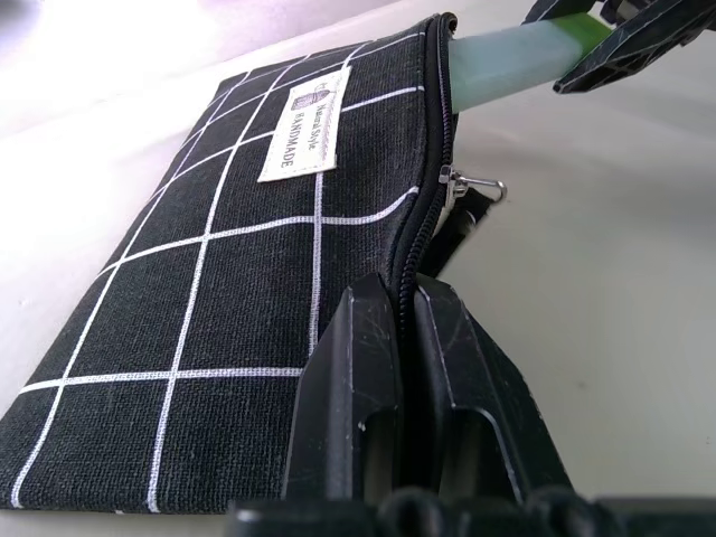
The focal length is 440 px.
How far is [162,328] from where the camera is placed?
119mm

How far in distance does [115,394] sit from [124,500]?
2.7 centimetres

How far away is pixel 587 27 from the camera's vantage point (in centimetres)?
17.3

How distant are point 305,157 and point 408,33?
6.2 cm

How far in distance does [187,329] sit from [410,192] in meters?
0.067

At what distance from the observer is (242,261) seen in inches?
4.84

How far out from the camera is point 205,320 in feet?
0.377

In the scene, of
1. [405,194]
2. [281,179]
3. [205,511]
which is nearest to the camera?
[205,511]

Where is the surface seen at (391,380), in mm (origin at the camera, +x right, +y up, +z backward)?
(5, -16, -62)

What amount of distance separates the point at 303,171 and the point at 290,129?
0.028m

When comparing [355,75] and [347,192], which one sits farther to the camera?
[355,75]

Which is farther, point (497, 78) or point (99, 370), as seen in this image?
point (497, 78)

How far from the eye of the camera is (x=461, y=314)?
0.241 feet

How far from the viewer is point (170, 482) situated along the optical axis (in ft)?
0.305

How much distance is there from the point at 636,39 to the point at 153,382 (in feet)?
0.643

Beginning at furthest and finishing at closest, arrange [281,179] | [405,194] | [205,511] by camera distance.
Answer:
[281,179] > [405,194] > [205,511]

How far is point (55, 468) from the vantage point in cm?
10.5

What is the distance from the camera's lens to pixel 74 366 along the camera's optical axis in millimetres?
123

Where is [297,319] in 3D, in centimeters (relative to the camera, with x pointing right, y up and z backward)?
(-1.5, -1.2, -10.7)

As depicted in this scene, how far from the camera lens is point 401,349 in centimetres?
7.8

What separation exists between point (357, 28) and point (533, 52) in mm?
230

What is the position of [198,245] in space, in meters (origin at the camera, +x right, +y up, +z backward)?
(-0.048, 0.007, -0.134)

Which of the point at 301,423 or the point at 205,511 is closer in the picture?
the point at 301,423
